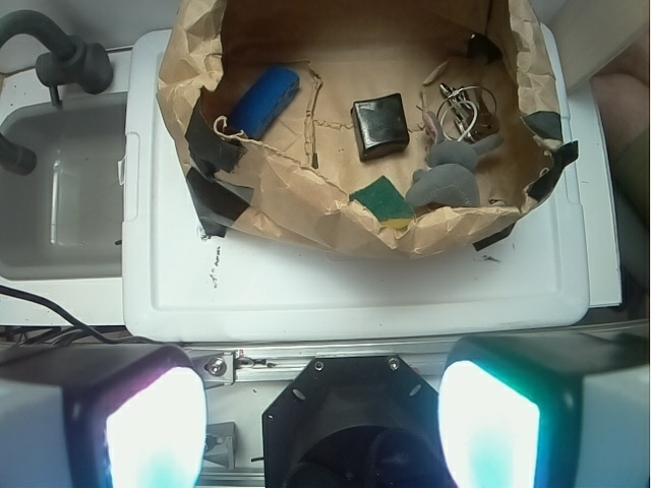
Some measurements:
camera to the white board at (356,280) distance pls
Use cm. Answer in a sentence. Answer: The distance from the camera to the white board at (356,280) is 29.0 centimeters.
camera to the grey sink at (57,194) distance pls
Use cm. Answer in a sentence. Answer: The distance from the camera to the grey sink at (57,194) is 31.6 centimeters.
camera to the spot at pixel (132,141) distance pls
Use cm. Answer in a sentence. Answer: The distance from the camera to the spot at pixel (132,141) is 30.5 centimeters.
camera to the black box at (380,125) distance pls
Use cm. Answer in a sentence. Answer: The distance from the camera to the black box at (380,125) is 28.3 centimeters.
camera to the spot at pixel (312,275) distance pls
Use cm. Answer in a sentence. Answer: The distance from the camera to the spot at pixel (312,275) is 29.2 centimeters.
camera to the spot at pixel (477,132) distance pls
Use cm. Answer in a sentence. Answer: The distance from the camera to the spot at pixel (477,132) is 29.0 centimeters.
